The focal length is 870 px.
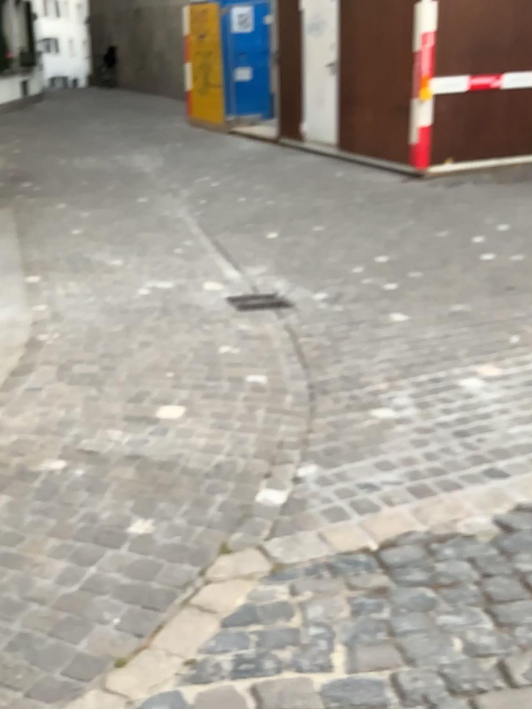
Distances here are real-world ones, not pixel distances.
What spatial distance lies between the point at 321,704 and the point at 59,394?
2.33m

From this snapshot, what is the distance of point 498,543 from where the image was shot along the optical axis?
9.44 feet

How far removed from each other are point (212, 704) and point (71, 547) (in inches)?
34.7

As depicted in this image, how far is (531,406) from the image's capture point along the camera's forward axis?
395 cm

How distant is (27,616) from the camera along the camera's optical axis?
2.45m

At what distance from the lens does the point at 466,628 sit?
2442mm

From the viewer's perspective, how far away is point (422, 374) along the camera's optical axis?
4.37 meters

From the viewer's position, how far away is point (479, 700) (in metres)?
2.15

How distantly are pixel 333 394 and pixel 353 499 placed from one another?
100 cm

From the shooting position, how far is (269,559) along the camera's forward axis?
281cm

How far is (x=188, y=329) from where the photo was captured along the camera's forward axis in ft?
16.3

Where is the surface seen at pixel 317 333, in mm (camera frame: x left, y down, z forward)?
(-292, -116, 4950)

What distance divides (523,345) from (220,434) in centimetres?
192

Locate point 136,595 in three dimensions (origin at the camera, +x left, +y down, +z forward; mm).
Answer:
(391, 726, 2579)

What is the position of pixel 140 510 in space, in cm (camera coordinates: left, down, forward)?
(45, 56, 307)

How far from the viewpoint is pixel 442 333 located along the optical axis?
4.95 m
